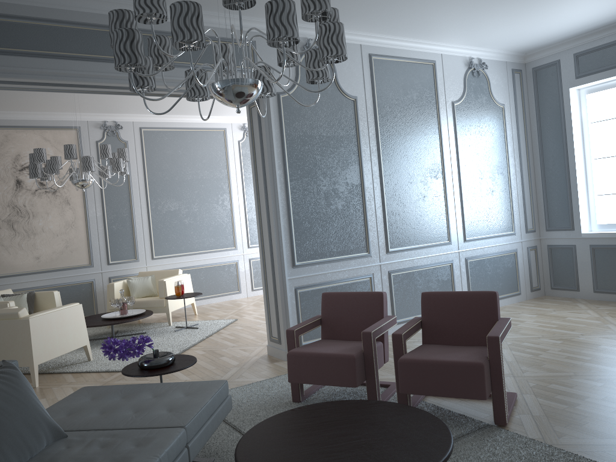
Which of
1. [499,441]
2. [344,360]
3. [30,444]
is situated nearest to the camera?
[30,444]

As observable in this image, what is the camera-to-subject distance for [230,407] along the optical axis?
2673 mm

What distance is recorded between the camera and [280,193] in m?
4.34

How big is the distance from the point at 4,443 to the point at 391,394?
6.98 feet

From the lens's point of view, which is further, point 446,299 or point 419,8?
point 419,8

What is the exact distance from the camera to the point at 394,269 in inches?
195

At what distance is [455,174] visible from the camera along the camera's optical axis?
5.42 metres

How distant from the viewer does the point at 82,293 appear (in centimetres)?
691

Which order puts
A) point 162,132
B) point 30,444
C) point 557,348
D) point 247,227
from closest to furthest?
point 30,444 → point 557,348 → point 162,132 → point 247,227

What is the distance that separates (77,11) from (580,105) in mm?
4988

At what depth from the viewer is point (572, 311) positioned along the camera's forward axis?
5.18 meters

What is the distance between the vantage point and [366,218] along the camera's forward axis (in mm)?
4781

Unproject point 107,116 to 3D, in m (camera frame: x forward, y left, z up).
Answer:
(7.13, 2.68, 1.41)

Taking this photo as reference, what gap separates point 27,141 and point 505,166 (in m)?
5.72

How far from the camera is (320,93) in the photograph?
15.0 feet

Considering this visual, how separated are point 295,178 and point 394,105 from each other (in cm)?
133

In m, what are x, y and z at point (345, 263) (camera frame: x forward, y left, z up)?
(4.65, -0.33, -0.36)

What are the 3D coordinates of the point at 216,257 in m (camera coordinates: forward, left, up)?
(7.88, 1.35, -0.53)

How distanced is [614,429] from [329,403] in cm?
137

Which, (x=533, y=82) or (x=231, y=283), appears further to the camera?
(x=231, y=283)

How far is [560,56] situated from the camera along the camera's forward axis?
5.72 metres

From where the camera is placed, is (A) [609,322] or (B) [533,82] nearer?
(A) [609,322]

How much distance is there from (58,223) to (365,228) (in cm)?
420
